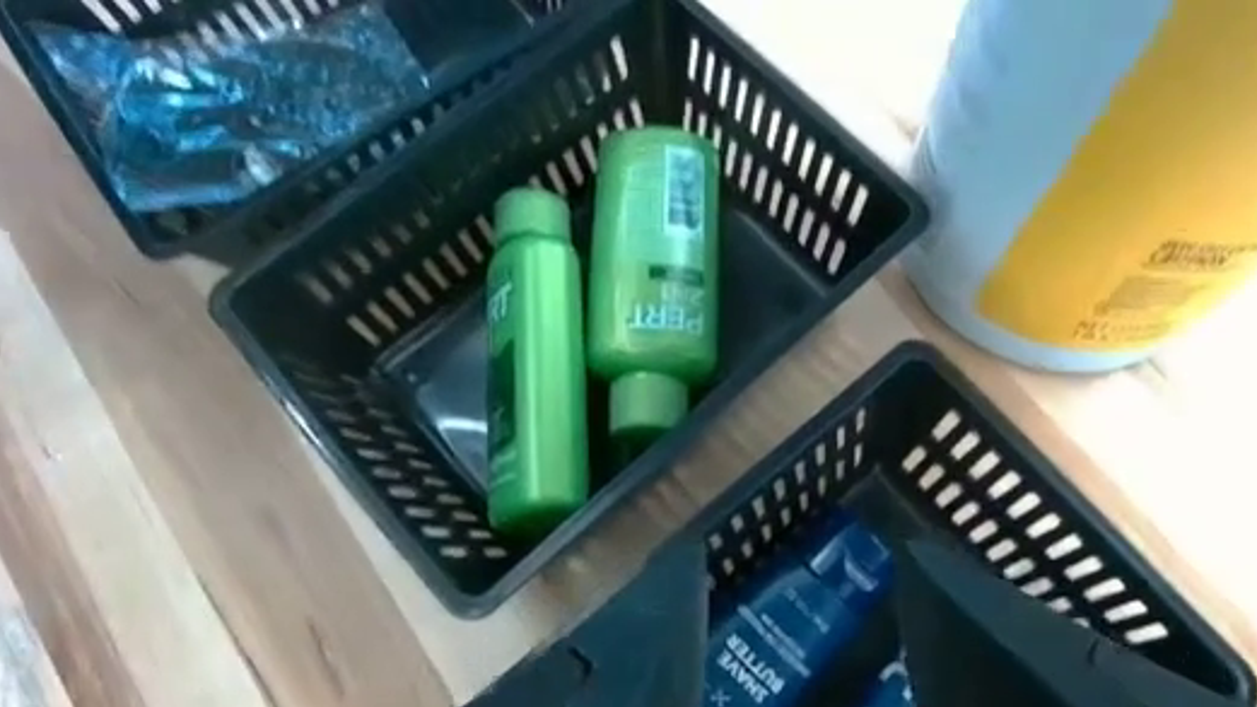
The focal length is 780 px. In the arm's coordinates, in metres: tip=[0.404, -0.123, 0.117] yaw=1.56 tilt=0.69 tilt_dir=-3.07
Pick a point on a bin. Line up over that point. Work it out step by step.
Bin: pixel (1038, 568)
Going straight down, the gripper lands at: (804, 629)
Error right in the image ~ 0.061 m
Error up in the image ~ 0.016 m
Image right, in the arm's axes = (cos(yaw), sin(yaw)) = (cos(1.56), sin(1.56)) = (0.011, 1.000)
Image up, in the arm's axes = (-sin(yaw), cos(yaw)) = (-1.000, 0.011)
Move = error right * image right + error up * image up = 0.061 * (0.011, 1.000) + 0.016 * (-1.000, 0.011) = (-0.015, 0.061) m
Target = tip + move = (0.404, -0.123) + (-0.015, 0.061) = (0.389, -0.062) m
Length of the move = sqrt((-0.015)**2 + 0.061**2) = 0.063 m
Lined up already (within 0.02 m)? 0.063 >= 0.02, so no
